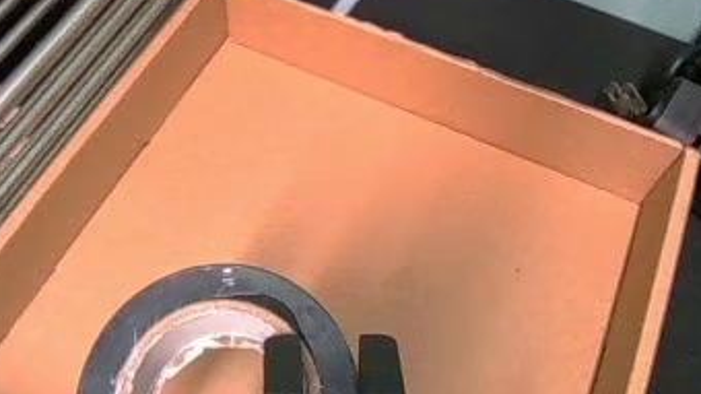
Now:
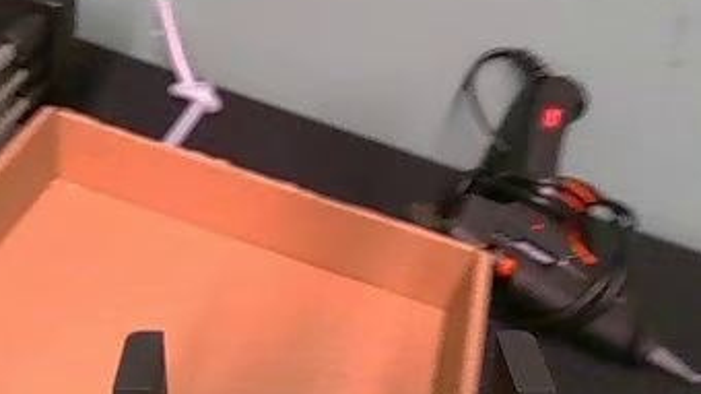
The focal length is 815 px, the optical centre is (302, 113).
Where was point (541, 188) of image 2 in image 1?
out of view
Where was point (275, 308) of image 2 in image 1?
[447, 192]
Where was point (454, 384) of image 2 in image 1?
[641, 298]
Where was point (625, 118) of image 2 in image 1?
out of view
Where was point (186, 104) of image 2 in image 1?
out of view
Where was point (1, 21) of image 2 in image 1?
out of view
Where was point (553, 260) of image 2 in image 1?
out of view
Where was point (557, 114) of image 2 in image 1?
out of view
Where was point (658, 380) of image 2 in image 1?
out of view
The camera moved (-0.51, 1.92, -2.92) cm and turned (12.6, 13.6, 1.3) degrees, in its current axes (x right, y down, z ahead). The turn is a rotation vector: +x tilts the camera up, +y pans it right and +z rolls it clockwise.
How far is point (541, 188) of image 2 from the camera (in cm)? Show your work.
In image 1: out of view, so can't triangulate
Estimated depth ~ 34.8 cm
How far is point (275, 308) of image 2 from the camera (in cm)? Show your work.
In image 1: (447, 192)
Lens distortion: small
Without the rotation = (447, 192) rotated by (-12.6, -13.6, -1.3) degrees = (257, 377)
Shift in y = 377 - 308 = 69 px
Pixels from centre = 377 - 113 = 264 px
Depth = (focal length * move down - pixels from centre * move ahead) / shift = (815 * 1.92 - 264 * (-2.92)) / 69 = (1564.8 - (-770.88)) / 69 = 2335.68 / 69 = 33.9 cm
